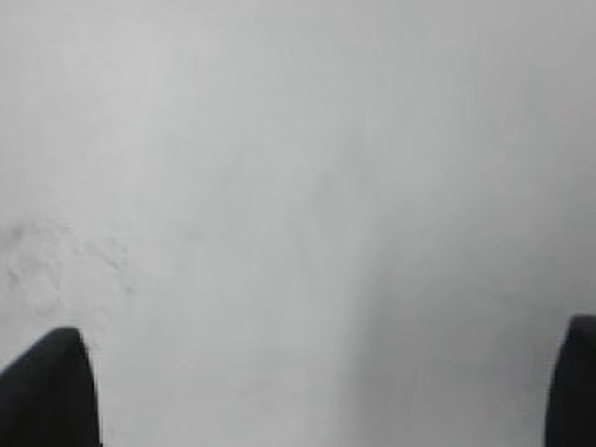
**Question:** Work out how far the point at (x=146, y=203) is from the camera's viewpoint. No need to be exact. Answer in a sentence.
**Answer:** The photo places the point at (x=146, y=203) at a depth of 0.29 m.

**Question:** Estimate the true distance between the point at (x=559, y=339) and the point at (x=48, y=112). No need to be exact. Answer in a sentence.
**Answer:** The actual distance between the point at (x=559, y=339) and the point at (x=48, y=112) is close to 0.18 m.

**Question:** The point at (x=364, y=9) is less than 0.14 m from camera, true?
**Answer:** no

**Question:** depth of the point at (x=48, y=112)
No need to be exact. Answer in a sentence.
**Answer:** The z-distance from the camera to the point at (x=48, y=112) is 0.29 m.

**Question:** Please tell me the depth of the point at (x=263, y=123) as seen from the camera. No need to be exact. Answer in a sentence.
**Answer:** In camera coordinates, the point at (x=263, y=123) has a depth of 0.29 m.

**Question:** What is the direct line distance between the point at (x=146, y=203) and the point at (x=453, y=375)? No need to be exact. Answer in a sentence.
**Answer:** The straight-line distance between the point at (x=146, y=203) and the point at (x=453, y=375) is 0.12 m.

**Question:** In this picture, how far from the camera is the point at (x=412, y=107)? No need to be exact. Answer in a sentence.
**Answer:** The photo places the point at (x=412, y=107) at a depth of 0.28 m.

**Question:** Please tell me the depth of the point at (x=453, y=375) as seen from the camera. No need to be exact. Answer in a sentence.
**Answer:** The photo places the point at (x=453, y=375) at a depth of 0.28 m.

